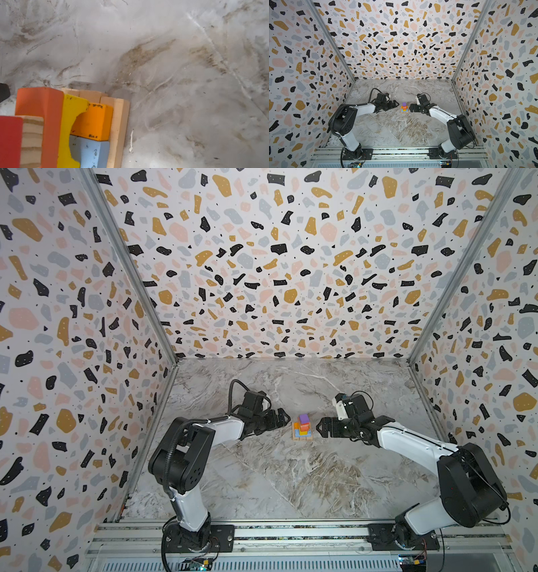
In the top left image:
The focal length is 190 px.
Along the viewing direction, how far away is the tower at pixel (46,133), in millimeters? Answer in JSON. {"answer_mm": 121}
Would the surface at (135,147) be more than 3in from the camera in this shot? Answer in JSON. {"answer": true}
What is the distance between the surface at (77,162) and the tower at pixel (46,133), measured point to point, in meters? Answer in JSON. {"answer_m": 0.043}
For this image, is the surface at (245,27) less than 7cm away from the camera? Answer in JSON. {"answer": false}
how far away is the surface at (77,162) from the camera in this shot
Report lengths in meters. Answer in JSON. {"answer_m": 0.151}
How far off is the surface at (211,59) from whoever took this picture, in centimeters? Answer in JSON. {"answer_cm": 16.2}
